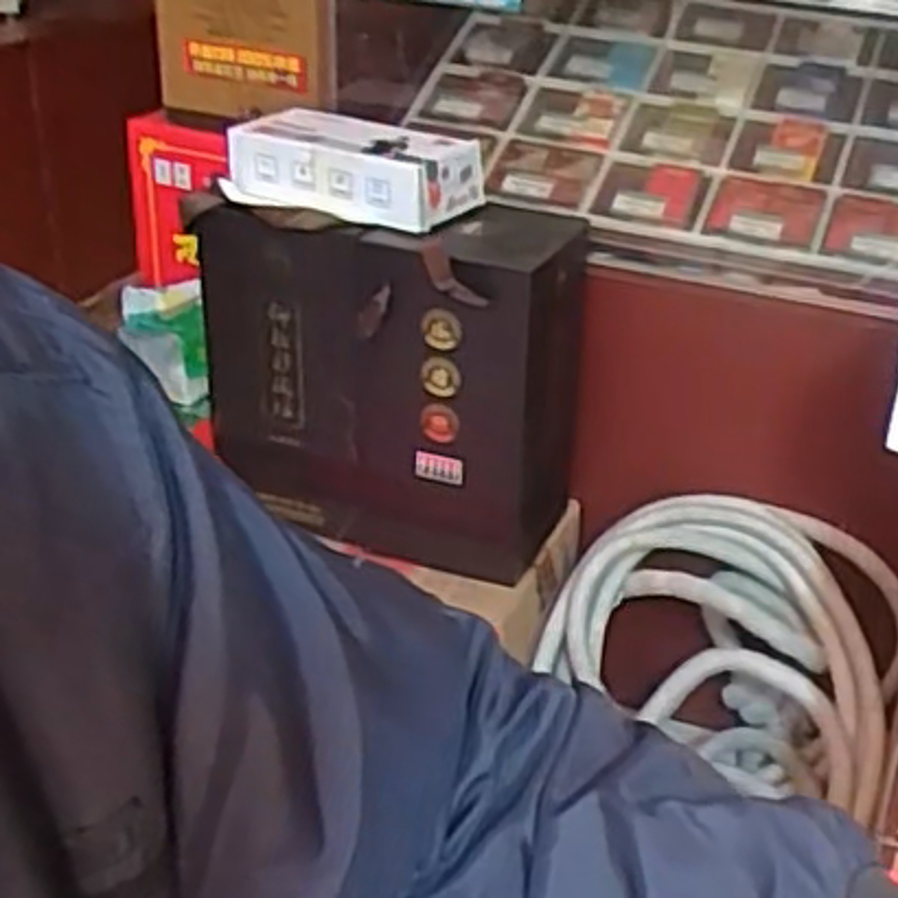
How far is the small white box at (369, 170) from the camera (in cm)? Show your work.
Endpoints: (227, 148), (485, 193)
Real span ≈ 26.4 cm
Apparent span = √((485 - 227)² + (193 - 148)²) = 262 px
Focal length ≈ 1240 px
Distance = focal length × real span / apparent span = 1240 × 26.4 / 262 = 124.9 cm
